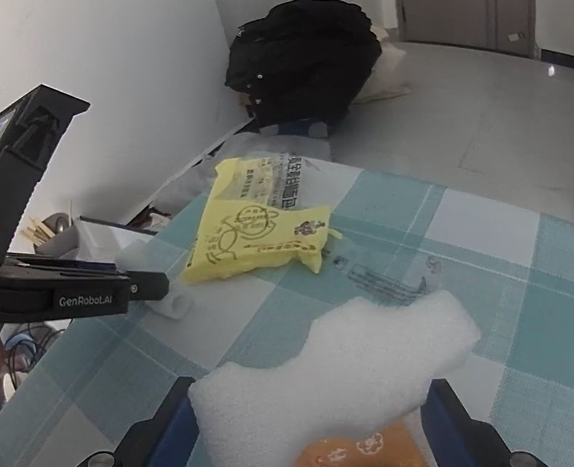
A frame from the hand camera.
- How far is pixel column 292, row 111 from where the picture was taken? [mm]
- 1050 mm.
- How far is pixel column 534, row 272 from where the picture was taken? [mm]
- 204 mm.
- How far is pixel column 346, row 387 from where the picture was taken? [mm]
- 100 mm.
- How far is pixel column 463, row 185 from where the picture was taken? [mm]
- 963 mm.
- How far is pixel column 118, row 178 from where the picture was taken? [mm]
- 978 mm.
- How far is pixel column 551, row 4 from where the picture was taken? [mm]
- 1480 mm.
